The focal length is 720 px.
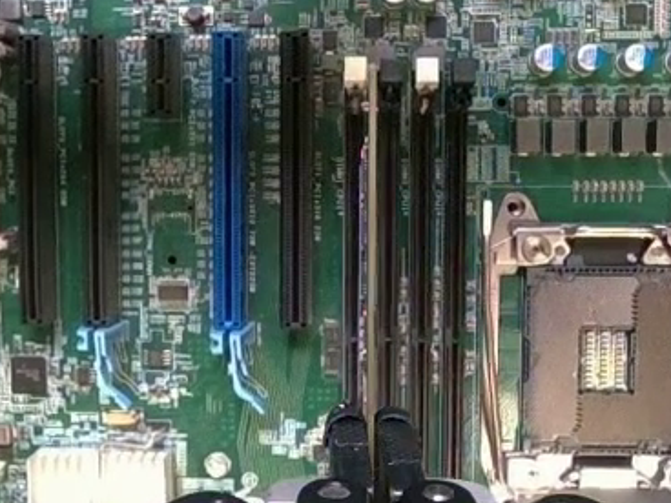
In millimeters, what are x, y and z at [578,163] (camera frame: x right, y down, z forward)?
(75, -27, 223)

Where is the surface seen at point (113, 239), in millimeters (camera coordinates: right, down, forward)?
(-70, -4, 224)

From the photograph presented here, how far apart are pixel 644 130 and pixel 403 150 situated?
0.071 m

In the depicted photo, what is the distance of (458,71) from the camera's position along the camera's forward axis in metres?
0.204

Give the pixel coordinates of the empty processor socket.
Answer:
(611,356)

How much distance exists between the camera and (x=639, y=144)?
0.216m

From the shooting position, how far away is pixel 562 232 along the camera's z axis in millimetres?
220

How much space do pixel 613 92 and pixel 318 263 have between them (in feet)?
0.344

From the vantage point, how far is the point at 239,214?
22.2cm

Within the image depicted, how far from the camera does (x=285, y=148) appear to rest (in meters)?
0.219

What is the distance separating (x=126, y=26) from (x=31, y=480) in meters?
0.145

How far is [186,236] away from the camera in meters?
0.226

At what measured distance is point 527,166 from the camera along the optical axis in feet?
0.732

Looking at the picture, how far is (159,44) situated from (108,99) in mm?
23

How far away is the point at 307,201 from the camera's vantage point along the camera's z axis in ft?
0.728

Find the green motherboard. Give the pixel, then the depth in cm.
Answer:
(181,199), 22.5 cm
